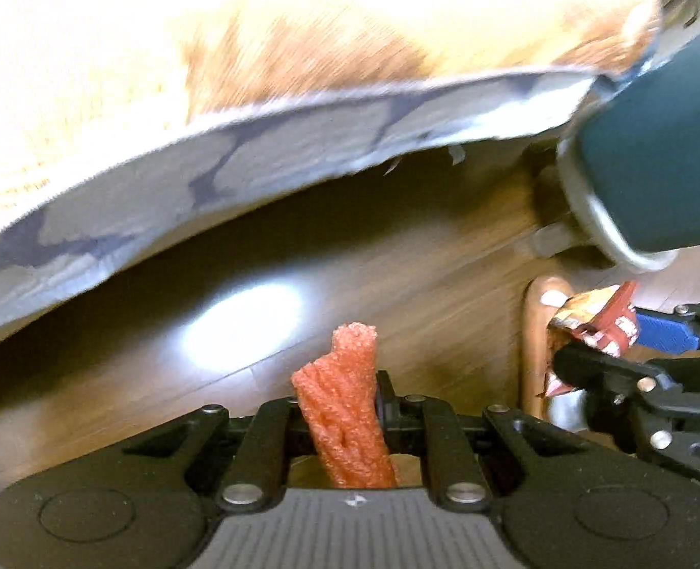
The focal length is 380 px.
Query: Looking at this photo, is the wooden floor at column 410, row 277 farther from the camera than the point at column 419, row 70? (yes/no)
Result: Yes.
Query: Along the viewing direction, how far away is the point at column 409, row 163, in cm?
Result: Approximately 55.0 cm.
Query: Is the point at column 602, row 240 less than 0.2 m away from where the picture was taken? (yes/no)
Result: No.
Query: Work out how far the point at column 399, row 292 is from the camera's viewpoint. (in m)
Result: Roughly 0.521 m.
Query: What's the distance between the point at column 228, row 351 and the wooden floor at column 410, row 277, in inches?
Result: Best guess: 10.4 in.
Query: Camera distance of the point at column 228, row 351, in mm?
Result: I'd say 464 mm.
